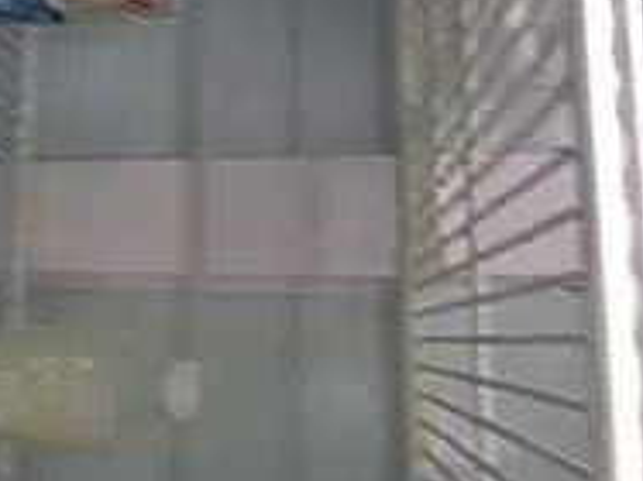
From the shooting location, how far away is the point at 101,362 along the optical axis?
0.37m

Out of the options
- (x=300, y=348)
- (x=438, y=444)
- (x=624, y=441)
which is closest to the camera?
(x=624, y=441)

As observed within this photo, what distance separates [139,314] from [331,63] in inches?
9.05

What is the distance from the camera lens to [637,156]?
0.19 metres

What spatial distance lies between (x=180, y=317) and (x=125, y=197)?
9.6 centimetres

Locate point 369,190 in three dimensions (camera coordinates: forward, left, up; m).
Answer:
(0.531, -0.030, 0.035)

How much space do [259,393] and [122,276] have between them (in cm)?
12.8

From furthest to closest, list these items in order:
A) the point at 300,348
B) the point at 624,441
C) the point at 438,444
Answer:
the point at 300,348 > the point at 438,444 > the point at 624,441

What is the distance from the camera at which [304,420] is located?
1.718 feet

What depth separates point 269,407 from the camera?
52.4cm

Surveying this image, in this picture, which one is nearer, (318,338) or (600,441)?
(600,441)

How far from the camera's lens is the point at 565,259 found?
1.712ft

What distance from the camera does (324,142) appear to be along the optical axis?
0.55 m

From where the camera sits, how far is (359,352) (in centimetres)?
52.9

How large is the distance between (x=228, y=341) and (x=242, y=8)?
0.813 feet

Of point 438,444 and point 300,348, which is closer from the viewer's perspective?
point 438,444

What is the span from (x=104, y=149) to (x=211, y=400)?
0.20 metres

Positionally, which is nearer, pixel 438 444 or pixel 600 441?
pixel 600 441

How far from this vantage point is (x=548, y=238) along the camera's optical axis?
0.52m

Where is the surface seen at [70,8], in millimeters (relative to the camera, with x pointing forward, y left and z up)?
(388, 137, 128)

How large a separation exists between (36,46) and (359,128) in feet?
0.84

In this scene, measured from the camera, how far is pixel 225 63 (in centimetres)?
55.1

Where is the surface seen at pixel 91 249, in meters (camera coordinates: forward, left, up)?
(0.523, 0.168, -0.007)
